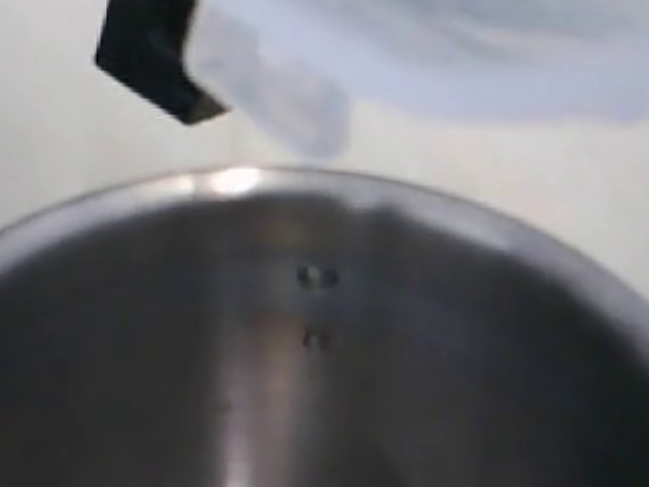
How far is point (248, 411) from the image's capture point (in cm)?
11.4

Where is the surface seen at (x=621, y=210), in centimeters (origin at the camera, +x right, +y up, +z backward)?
(7.6, 0.8, -26.7)

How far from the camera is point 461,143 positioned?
289 millimetres

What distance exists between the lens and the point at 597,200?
0.888ft

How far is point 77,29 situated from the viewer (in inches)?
13.16

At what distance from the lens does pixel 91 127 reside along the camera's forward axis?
11.32 inches

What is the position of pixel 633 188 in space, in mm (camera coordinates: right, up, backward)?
(82, 15, -275)

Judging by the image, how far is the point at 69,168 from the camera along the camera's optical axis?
27.1cm

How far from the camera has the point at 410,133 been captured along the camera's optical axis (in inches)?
11.49

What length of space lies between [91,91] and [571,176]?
144 millimetres

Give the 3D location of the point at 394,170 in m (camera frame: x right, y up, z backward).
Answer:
(0.019, 0.020, -0.278)

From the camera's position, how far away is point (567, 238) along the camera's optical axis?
0.26m

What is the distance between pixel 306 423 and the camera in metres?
0.11
